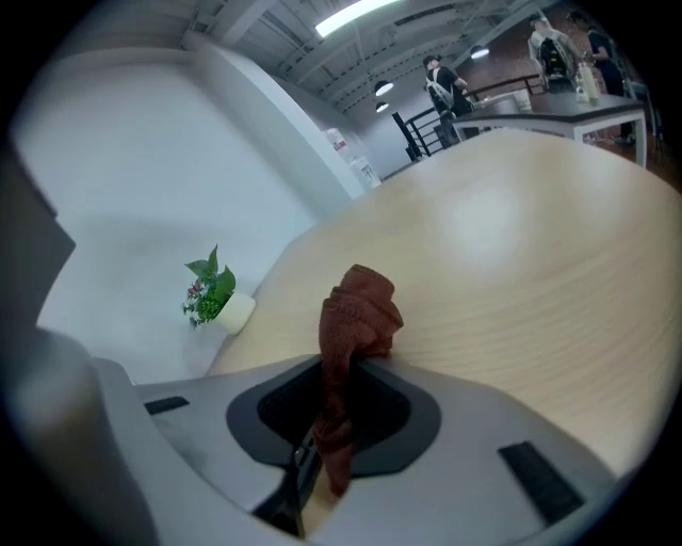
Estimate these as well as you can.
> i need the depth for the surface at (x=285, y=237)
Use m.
About 0.809 m
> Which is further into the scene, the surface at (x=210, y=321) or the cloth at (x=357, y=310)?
The surface at (x=210, y=321)
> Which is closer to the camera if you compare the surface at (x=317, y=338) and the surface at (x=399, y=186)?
The surface at (x=317, y=338)
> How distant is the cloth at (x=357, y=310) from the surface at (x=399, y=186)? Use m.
About 0.424 m
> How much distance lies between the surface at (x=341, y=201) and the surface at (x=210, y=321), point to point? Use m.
About 1.053 m
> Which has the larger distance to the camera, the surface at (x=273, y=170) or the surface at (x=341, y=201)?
The surface at (x=341, y=201)
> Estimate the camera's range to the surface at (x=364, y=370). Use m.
About 0.077 m
